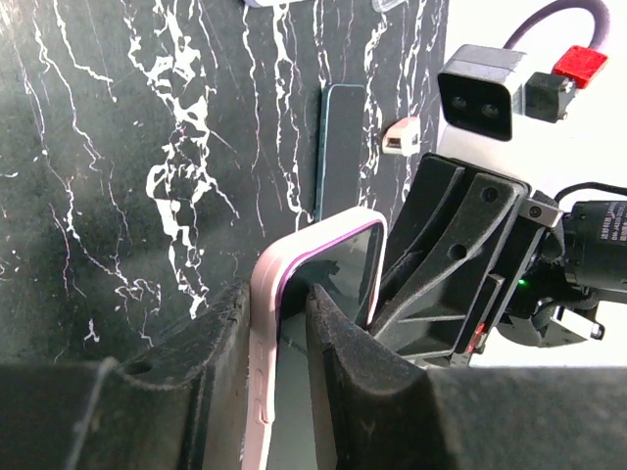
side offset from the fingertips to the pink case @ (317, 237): 14mm right
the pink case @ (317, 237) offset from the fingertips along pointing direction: 13mm
